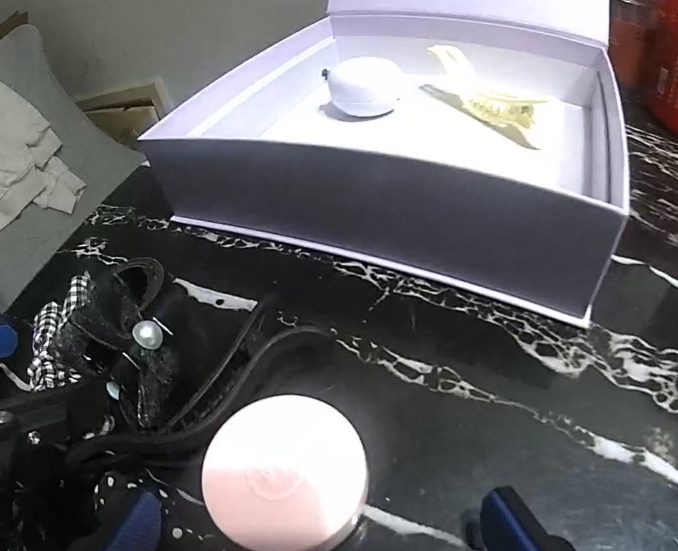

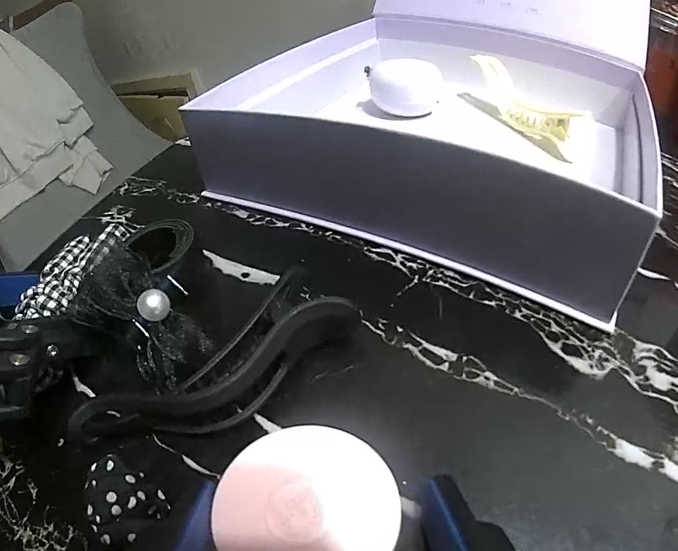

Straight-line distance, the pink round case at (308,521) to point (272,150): 159 millimetres.
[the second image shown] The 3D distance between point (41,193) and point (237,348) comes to 783 millimetres.
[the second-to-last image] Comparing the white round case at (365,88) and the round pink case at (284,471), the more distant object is the white round case.
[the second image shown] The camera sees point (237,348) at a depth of 142 millimetres.
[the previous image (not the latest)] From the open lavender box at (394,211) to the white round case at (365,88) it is 139 millimetres.
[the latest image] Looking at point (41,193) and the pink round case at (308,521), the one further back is point (41,193).
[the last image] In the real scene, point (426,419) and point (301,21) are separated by 686 millimetres, point to point.
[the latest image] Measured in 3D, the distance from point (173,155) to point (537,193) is 256 millimetres.
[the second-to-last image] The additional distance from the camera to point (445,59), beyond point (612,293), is 110 millimetres.
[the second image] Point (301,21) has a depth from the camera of 629 millimetres.
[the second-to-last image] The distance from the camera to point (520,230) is 145 millimetres.
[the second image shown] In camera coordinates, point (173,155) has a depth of 302 millimetres.
